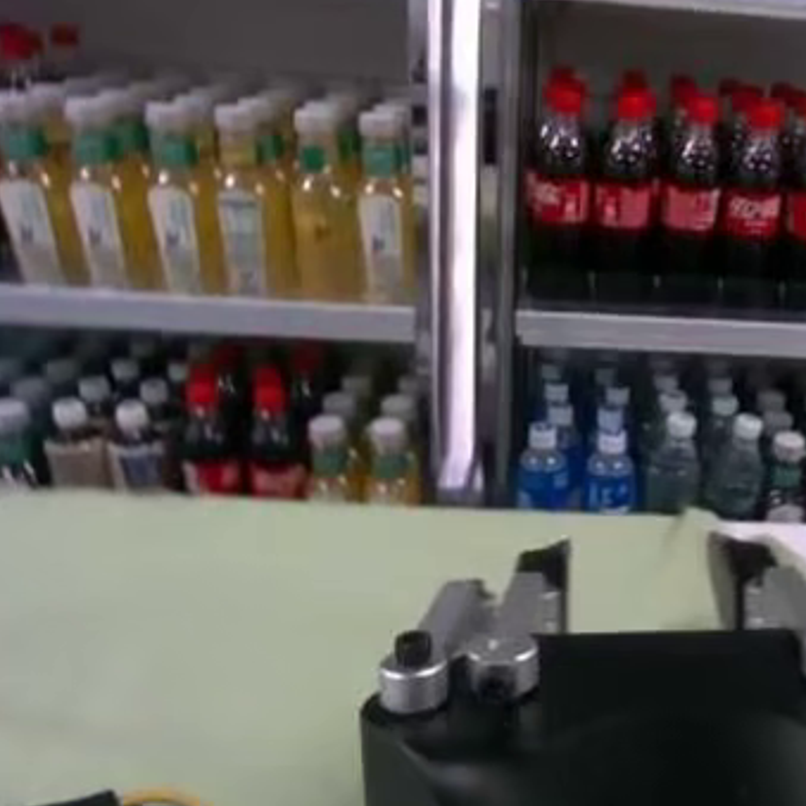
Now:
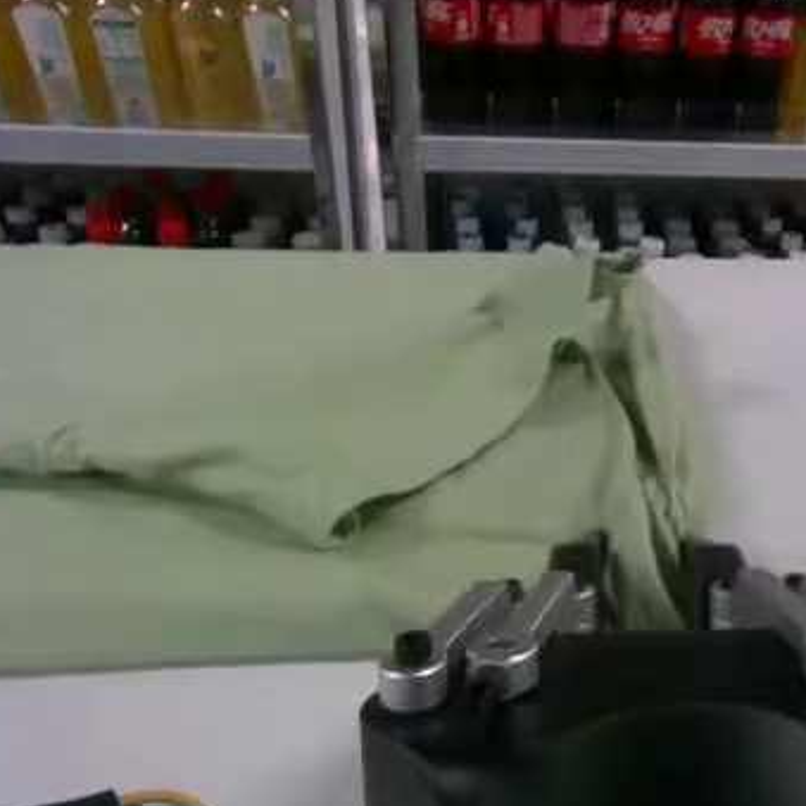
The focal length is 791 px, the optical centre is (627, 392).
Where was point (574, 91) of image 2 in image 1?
[676, 271]
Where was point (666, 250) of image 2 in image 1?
[763, 432]
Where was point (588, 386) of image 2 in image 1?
hidden
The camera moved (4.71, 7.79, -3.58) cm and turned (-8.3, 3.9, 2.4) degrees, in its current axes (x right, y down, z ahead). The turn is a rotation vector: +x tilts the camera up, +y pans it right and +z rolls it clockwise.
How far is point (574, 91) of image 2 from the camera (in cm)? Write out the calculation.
Match in image 1: (676, 271)
Lens distortion: small
With the camera's turn undone = (676, 271) rotated by (8.3, -3.9, -2.4) degrees = (615, 150)
Shift in y = 150 - 91 = 59 px
Pixels from centre = 150 - 392 = -242 px
Depth = (focal length × move down - pixels from centre × move ahead) / shift = (791 × 7.79 - (-242) × (-3.58)) / 59 = (6161.89 - 866.36) / 59 = 5295.53 / 59 = 89.8 cm
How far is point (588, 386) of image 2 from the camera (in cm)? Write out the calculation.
Match in image 1: hidden, so can't triangulate
Depth by eye ≈ 29.7 cm
